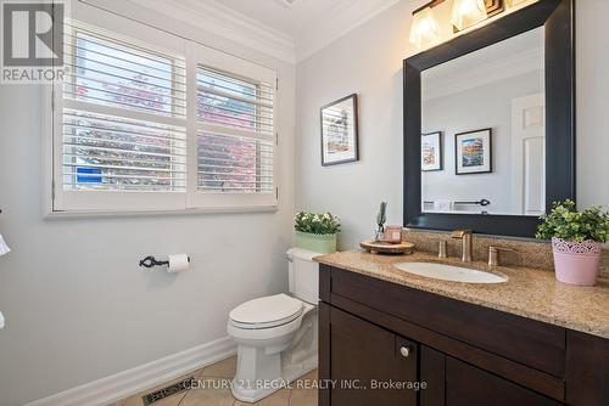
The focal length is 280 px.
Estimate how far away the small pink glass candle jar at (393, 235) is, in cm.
148.8
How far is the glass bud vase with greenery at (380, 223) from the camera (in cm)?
156.4
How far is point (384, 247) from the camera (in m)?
1.402
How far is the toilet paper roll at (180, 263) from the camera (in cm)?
172.0
